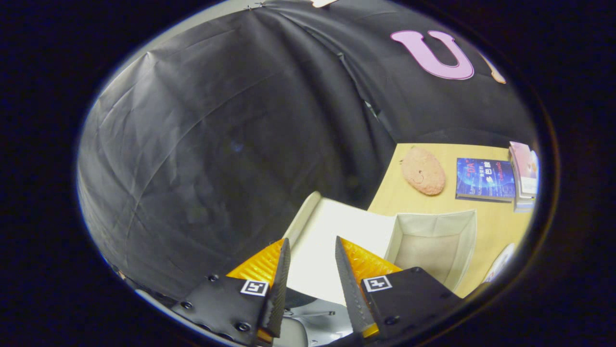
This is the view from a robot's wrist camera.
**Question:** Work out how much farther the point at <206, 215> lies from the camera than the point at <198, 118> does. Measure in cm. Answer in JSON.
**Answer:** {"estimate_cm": 6.1}

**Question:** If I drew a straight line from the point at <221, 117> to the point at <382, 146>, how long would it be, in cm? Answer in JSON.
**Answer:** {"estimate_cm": 81.7}

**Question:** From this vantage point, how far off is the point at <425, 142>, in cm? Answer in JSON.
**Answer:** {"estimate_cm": 67.7}

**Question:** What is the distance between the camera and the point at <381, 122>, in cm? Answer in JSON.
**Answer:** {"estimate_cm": 78.2}

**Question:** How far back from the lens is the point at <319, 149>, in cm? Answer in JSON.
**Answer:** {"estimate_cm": 61.0}

